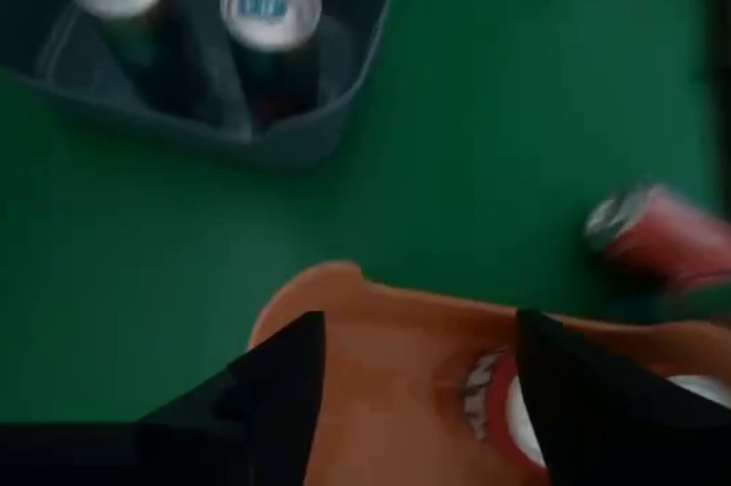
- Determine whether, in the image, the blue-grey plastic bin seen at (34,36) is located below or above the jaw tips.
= above
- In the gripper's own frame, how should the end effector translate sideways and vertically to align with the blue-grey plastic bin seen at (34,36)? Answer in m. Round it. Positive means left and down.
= 0.26, -0.09
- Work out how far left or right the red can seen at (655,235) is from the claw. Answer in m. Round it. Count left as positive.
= -0.19
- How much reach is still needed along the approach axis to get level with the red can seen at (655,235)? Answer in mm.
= 212
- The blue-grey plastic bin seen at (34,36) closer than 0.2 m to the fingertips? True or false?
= false
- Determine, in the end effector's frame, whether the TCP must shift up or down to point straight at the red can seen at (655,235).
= down
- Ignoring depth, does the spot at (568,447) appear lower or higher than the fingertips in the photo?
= lower
